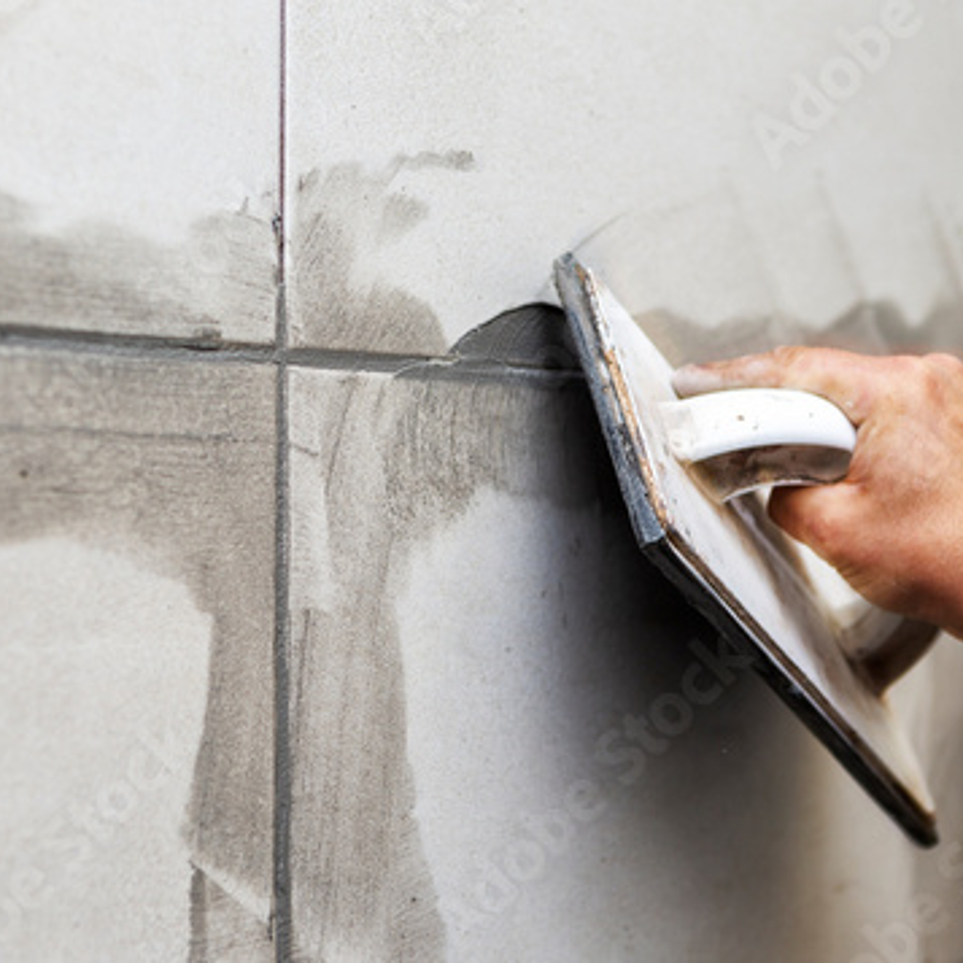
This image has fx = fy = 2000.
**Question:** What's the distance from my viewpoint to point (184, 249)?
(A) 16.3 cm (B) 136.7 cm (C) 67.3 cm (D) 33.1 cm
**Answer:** (C)

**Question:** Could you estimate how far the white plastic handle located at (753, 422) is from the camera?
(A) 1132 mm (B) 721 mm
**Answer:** (B)

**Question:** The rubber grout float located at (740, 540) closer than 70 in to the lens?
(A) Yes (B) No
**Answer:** (A)

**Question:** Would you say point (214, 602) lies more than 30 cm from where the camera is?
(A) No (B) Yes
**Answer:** (B)

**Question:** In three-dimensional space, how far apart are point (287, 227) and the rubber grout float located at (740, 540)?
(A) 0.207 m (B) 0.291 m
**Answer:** (A)

